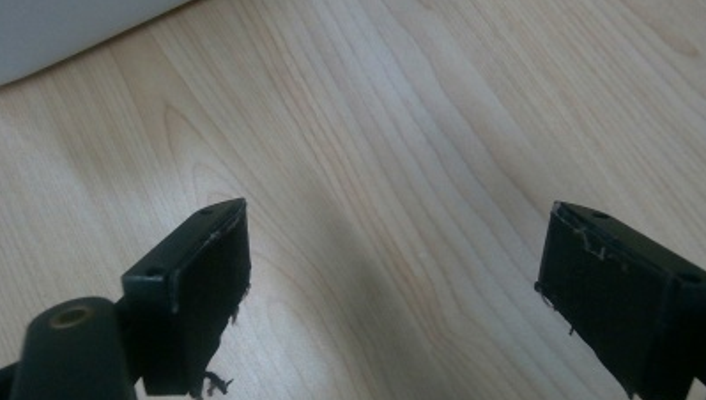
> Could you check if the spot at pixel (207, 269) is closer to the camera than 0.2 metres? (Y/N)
Y.
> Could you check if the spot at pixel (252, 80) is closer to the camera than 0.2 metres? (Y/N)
Y.
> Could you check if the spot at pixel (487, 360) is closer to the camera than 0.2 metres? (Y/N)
Y.
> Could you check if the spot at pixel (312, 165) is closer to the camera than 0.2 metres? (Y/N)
Y.
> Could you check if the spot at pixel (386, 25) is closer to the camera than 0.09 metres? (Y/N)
N.
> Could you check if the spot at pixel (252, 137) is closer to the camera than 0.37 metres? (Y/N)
Y.
